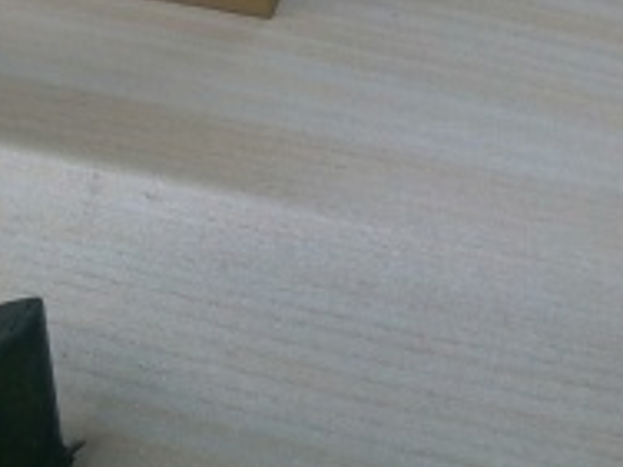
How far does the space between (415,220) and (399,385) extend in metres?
0.028

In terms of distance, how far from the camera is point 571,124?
0.125 metres

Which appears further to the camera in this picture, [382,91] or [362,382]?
[382,91]

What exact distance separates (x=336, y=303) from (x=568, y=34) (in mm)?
71

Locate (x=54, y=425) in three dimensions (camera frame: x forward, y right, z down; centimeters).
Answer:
(8.0, -2.9, 2.2)

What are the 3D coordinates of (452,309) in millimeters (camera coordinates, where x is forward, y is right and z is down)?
(107, 21, 11)

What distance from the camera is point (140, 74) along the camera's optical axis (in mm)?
132

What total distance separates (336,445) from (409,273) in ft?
0.095

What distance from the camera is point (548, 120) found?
4.93 inches

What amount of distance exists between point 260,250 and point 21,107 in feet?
0.170

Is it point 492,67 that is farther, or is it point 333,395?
point 492,67

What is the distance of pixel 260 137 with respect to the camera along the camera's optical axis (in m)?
0.124

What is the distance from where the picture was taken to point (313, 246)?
0.371 ft

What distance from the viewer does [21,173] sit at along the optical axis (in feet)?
0.398

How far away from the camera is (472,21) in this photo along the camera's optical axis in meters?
0.138

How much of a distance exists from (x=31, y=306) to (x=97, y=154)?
0.166 feet

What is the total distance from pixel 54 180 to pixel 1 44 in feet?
0.112

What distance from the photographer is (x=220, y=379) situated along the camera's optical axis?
0.334 feet

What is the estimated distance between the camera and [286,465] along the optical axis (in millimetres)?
95

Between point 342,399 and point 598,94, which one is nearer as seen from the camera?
point 342,399

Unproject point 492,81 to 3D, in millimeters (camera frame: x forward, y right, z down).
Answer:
(130, 33, -27)
